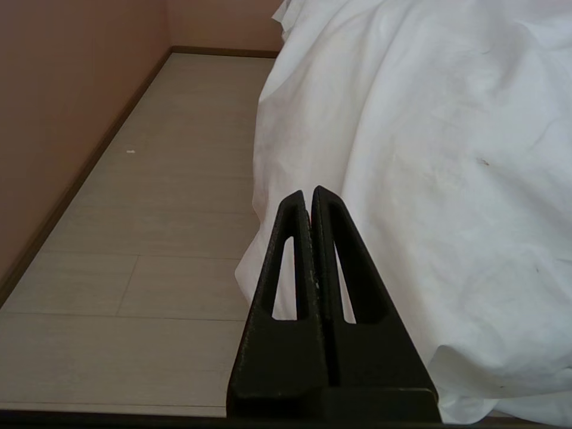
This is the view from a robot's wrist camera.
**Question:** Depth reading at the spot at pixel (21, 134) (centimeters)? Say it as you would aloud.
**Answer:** Ninety-seven centimetres

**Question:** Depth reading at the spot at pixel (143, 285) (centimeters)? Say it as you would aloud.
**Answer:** One hundred centimetres

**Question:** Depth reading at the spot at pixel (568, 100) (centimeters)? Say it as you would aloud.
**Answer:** Twenty-eight centimetres

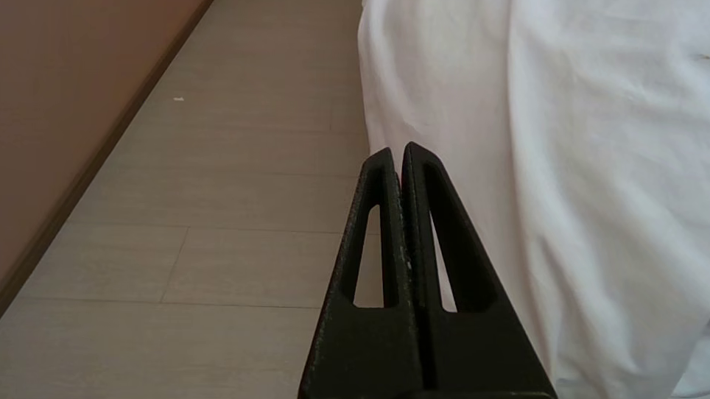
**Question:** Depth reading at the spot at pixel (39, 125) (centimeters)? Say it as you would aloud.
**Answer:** Ninety-eight centimetres

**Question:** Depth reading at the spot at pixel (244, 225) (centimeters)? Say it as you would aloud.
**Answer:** One hundred twelve centimetres

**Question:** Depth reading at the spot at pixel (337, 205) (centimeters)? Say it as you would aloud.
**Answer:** One hundred nineteen centimetres

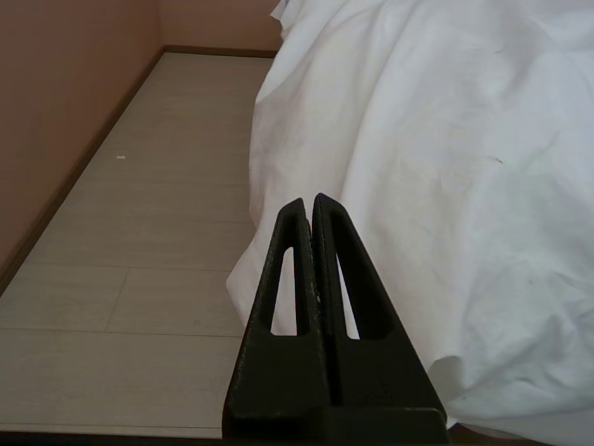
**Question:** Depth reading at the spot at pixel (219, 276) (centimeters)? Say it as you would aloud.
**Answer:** One hundred seven centimetres

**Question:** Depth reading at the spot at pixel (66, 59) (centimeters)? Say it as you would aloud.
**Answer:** One hundred twenty-four centimetres

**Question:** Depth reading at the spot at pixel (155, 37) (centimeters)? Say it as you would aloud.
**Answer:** Two hundred twenty-six centimetres

